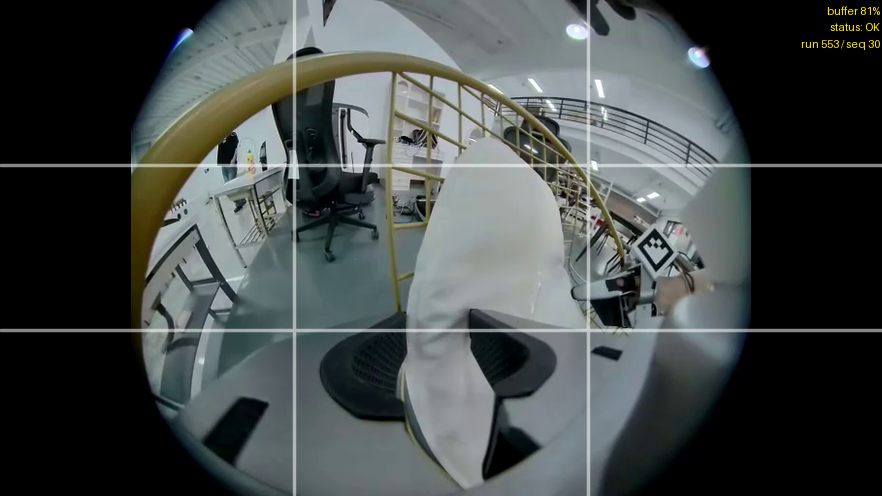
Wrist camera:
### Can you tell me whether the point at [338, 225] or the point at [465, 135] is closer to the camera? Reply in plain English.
The point at [338, 225] sits closer.

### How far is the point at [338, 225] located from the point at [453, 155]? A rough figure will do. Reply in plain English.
Estimated: 2.81 m.

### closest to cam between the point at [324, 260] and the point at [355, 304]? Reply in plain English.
The point at [355, 304] is nearer the lens.

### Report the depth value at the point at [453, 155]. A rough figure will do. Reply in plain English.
It's about 2.87 m away.

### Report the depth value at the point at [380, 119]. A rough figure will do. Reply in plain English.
Estimated at 1.76 m.

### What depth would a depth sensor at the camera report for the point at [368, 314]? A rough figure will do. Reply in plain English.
0.58 m from the camera.

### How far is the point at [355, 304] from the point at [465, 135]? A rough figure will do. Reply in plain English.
Just about 3.58 m.

